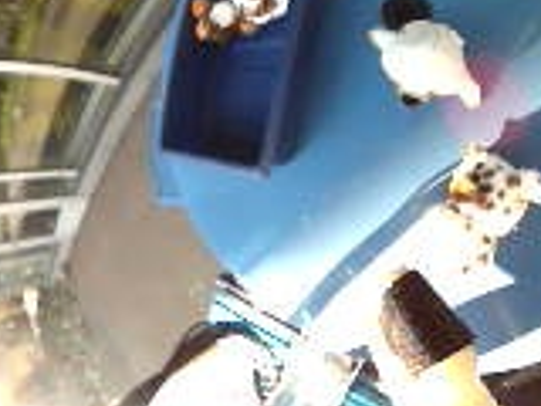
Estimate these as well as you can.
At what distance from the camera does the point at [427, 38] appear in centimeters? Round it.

20 centimeters.

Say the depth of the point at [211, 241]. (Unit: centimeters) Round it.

52 centimeters.

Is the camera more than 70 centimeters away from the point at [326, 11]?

No.

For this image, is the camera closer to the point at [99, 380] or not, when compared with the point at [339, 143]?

No.

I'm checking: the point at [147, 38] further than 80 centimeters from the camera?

Yes.

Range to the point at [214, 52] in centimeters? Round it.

47 centimeters.

